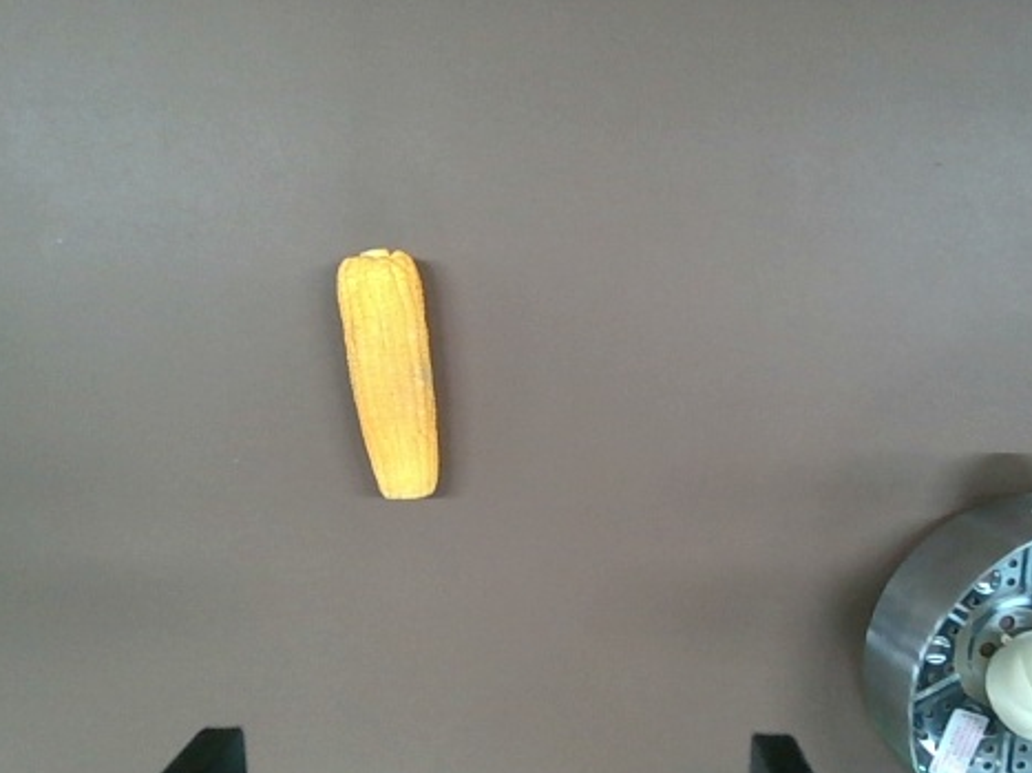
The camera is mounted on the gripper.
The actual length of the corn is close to 15cm.
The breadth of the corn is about 5cm.
